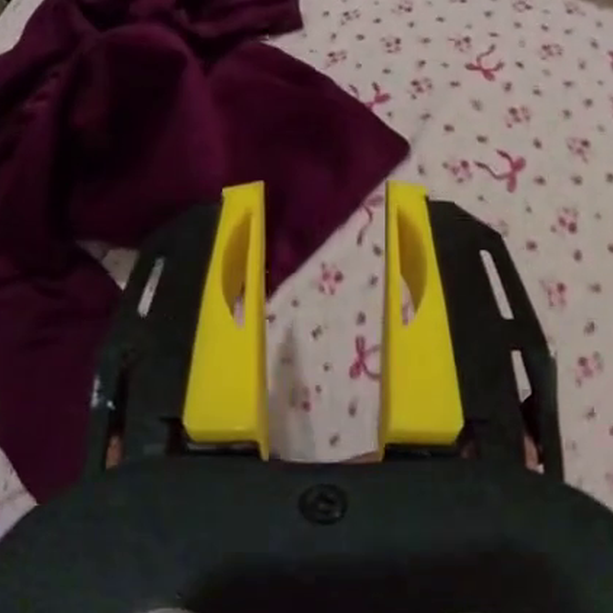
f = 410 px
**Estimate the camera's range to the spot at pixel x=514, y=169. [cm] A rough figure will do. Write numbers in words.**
Twenty-three centimetres

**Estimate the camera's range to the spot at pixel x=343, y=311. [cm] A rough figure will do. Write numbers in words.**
Twenty-four centimetres

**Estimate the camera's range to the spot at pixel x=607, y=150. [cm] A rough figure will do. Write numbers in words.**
Twenty-one centimetres

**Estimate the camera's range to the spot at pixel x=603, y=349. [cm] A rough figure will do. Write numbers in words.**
Twenty centimetres

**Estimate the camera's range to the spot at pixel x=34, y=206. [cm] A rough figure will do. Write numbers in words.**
Twenty-eight centimetres

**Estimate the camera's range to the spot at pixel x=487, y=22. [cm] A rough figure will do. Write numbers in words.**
Twenty-four centimetres

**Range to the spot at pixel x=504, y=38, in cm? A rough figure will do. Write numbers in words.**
Twenty-four centimetres

